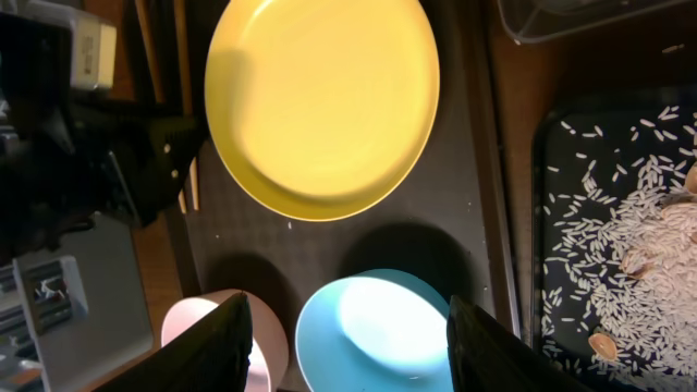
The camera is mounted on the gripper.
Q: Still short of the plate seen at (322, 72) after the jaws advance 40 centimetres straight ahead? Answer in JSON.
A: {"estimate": false}
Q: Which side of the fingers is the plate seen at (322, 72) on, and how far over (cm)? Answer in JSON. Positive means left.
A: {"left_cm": 1.8}
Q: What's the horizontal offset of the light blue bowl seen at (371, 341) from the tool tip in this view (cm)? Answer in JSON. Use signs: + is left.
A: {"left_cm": -2.0}
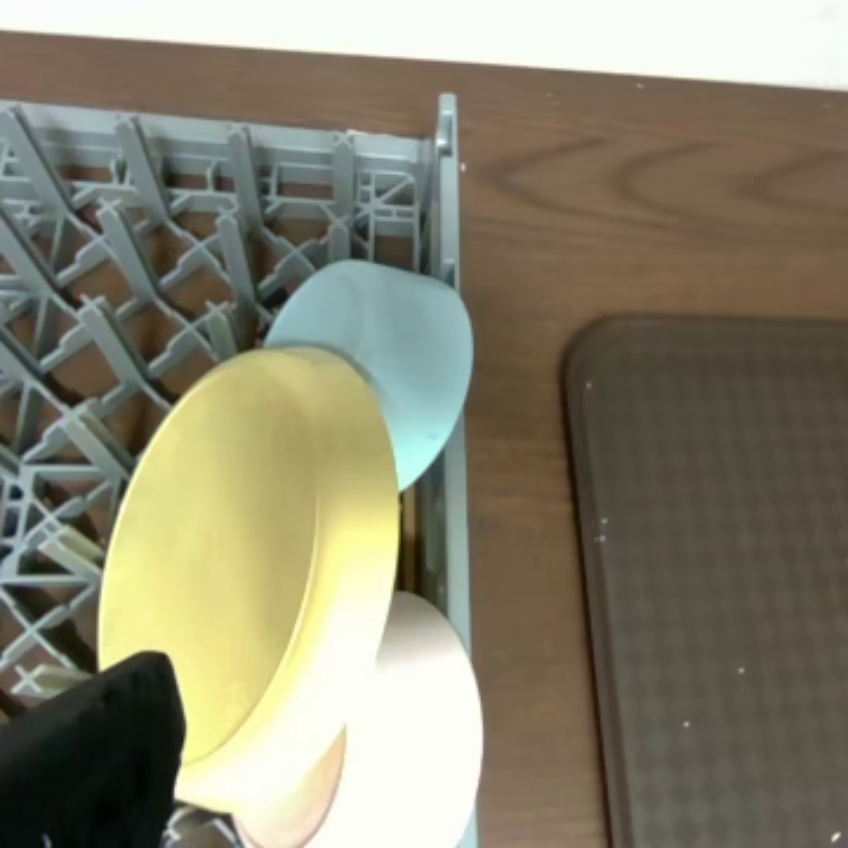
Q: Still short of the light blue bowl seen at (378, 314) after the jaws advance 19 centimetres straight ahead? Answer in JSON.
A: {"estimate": true}
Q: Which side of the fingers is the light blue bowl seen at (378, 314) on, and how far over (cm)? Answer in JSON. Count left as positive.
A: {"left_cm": 6.7}
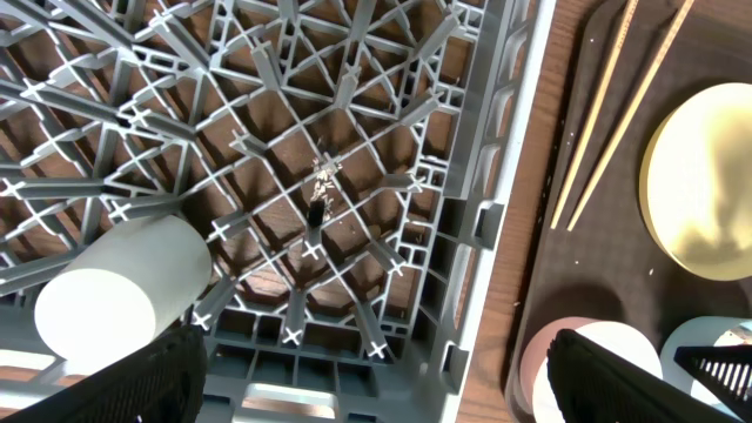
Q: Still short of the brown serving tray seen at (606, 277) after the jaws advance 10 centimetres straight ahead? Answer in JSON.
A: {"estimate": true}
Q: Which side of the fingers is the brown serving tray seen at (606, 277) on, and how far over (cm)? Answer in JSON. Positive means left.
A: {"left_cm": -21.8}
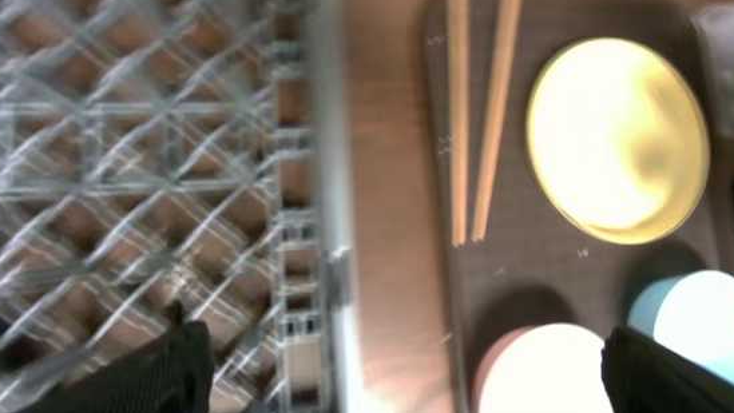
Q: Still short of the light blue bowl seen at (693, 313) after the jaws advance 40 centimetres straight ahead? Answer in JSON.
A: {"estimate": false}
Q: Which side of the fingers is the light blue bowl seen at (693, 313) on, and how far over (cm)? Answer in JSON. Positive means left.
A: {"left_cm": -24.4}
